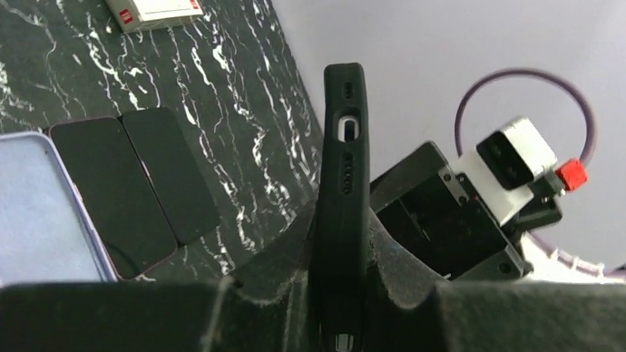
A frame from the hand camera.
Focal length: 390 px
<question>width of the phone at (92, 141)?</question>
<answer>About 63 mm</answer>
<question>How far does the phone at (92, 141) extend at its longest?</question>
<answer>About 145 mm</answer>
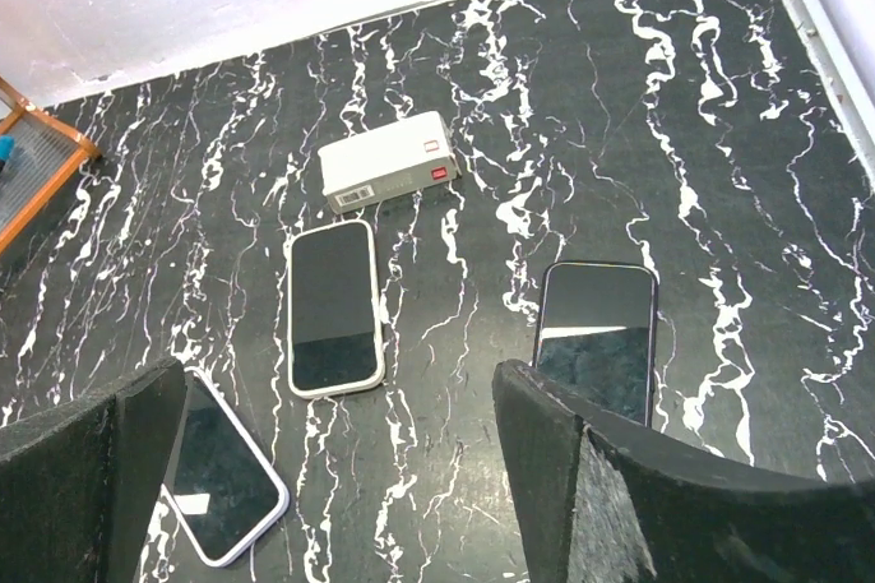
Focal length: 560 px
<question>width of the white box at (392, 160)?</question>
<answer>About 62 mm</answer>
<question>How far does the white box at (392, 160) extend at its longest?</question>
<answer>About 111 mm</answer>
